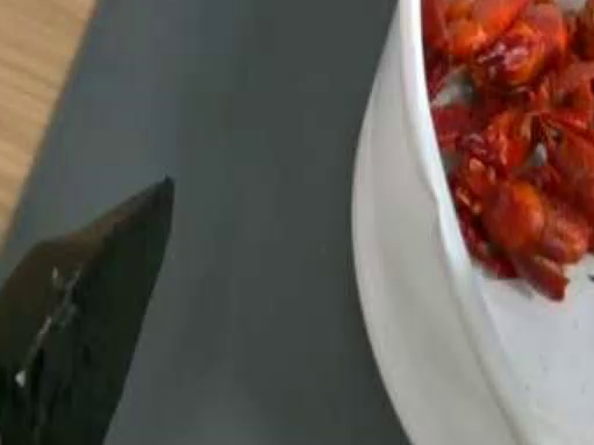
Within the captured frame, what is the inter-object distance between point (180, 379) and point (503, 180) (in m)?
0.13

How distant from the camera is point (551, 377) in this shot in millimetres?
218

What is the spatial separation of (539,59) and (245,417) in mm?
157

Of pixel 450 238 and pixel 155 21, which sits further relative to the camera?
pixel 155 21

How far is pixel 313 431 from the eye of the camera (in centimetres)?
20.7

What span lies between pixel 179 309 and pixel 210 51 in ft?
0.27

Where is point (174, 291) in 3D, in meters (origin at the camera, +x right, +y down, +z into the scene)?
(-0.043, 0.018, 0.206)

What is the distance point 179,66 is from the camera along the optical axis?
0.23m

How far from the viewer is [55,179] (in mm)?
204

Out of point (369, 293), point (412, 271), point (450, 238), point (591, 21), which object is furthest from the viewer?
point (591, 21)

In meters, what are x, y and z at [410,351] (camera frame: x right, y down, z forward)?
(0.034, 0.029, 0.168)

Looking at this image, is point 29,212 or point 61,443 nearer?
point 61,443

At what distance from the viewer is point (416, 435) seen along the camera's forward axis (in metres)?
0.20

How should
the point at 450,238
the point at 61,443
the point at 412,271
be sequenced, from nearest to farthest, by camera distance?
the point at 61,443
the point at 450,238
the point at 412,271

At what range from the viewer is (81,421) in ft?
0.30

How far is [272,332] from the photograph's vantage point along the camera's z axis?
0.21 metres

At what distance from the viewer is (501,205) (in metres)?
0.20

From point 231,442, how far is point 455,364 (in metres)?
0.09

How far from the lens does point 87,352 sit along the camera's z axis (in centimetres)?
9.3

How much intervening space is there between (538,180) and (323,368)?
0.327 ft

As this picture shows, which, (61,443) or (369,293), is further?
(369,293)

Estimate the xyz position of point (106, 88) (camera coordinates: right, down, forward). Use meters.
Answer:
(-0.071, -0.037, 0.218)
